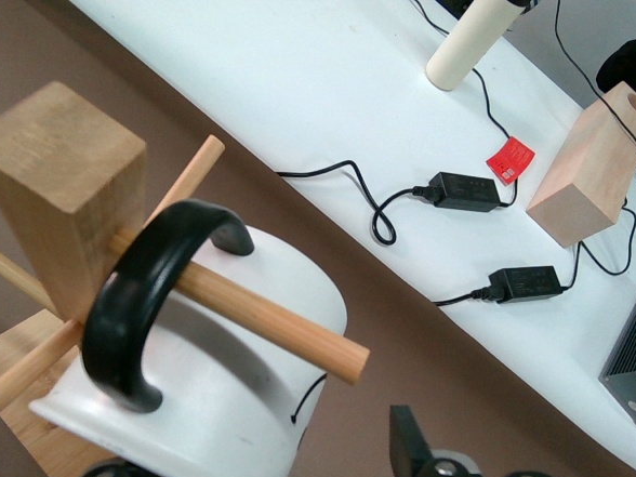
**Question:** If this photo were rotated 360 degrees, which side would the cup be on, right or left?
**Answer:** Left.

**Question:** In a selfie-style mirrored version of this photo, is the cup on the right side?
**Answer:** Yes.

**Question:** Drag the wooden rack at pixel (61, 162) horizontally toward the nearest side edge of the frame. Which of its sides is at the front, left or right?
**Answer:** Left.

